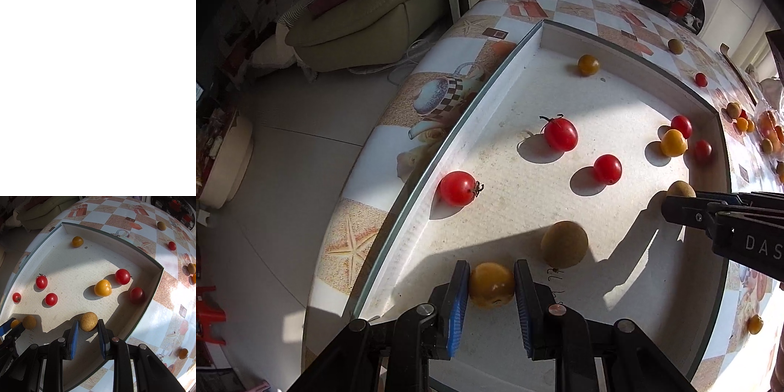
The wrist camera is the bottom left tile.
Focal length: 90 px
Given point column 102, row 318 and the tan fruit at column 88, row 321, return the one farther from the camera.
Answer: Looks like point column 102, row 318.
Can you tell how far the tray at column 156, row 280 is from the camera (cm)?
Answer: I'd estimate 11 cm.
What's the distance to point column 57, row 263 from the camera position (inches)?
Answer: Somewhere near 6 in.
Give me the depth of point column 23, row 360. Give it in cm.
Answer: Approximately 4 cm.
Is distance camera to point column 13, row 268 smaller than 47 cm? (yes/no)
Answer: no
